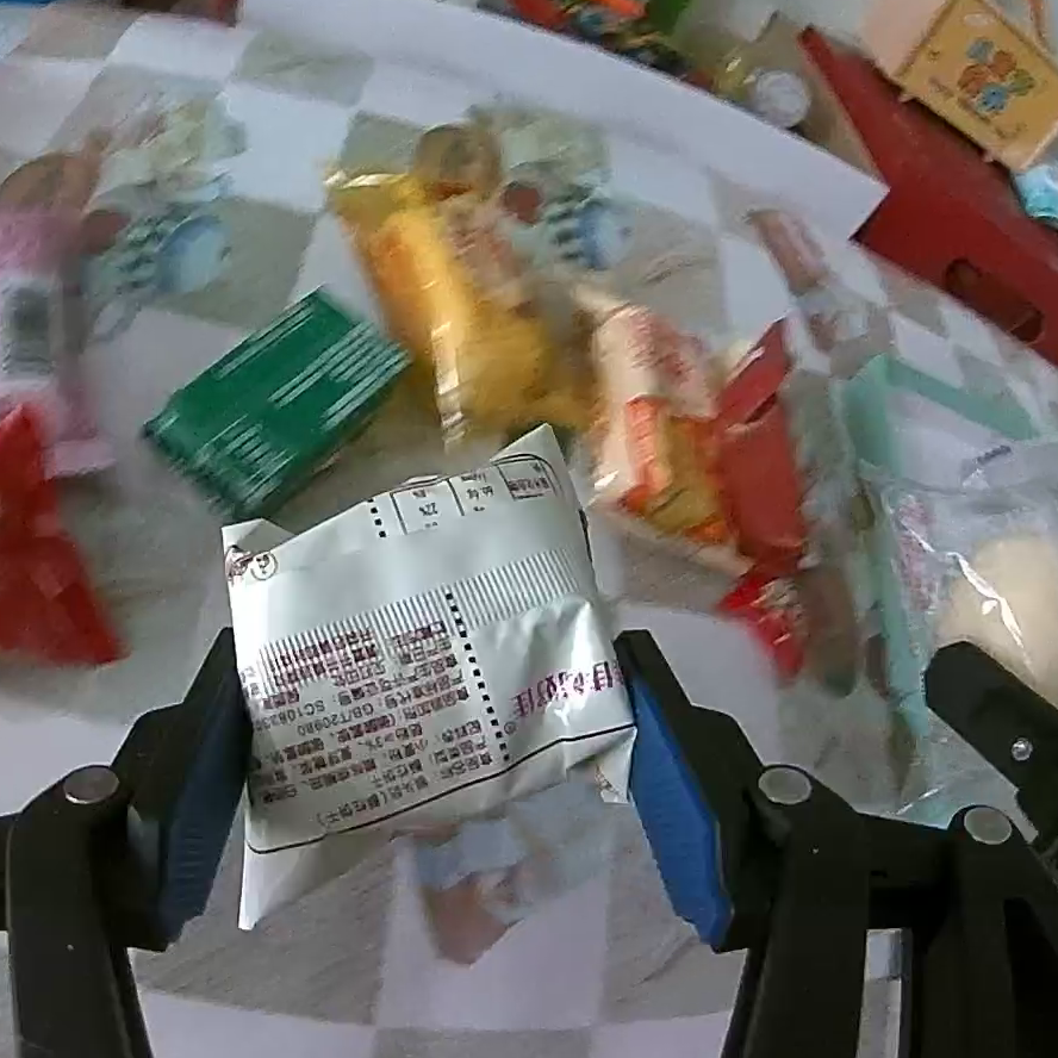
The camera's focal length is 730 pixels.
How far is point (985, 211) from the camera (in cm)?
43.1
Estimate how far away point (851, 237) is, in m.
0.447
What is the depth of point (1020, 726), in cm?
11.2
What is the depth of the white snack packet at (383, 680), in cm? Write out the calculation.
Real size: about 5.4 cm
Endpoints: (252, 722), (606, 610)
Size in the image = sqrt((606 - 252)^2 + (722 - 610)^2) = 371 px
Distance = focal length * real size / size in the image = 730 * 5.4 / 371 = 10.6 cm
